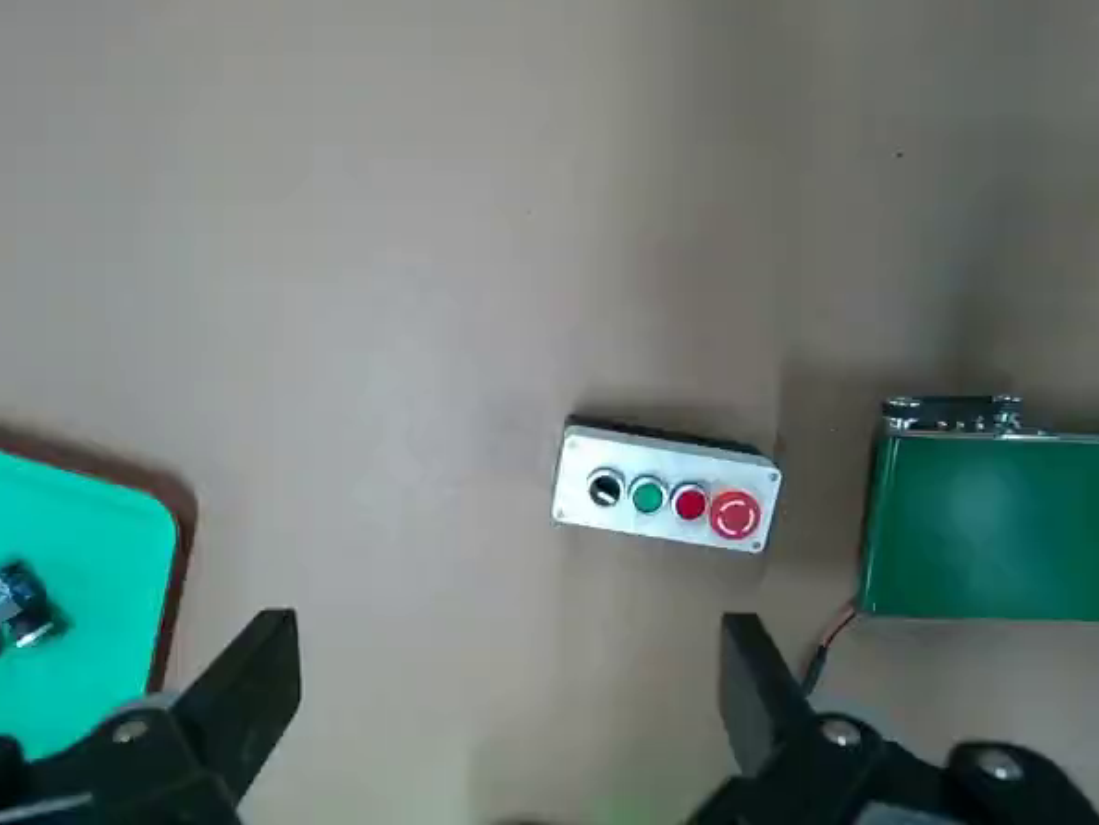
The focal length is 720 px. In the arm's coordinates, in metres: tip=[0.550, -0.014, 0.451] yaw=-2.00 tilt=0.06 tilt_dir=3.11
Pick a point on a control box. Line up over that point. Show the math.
Control box: pixel (666, 492)
Spot straight below the gripper: (540, 356)
Gap right in the image ~ 0.097 m
Gap up in the image ~ -0.100 m
Image right, in the arm's axes = (cos(yaw), sin(yaw)) = (cos(-2.00), sin(-2.00)) = (-0.416, -0.909)
Image up, in the arm's axes = (-sin(yaw), cos(yaw)) = (0.909, -0.416)
Move = gap right * image right + gap up * image up = 0.097 * (-0.416, -0.909) + (-0.100) * (0.909, -0.416) = (-0.131, -0.047) m
Target = tip + move = (0.550, -0.014) + (-0.131, -0.047) = (0.419, -0.061) m
Distance to move = sqrt((-0.131)**2 + (-0.047)**2) = 0.139 m
Lined up already (within 0.02 m)? 0.139 >= 0.02, so no
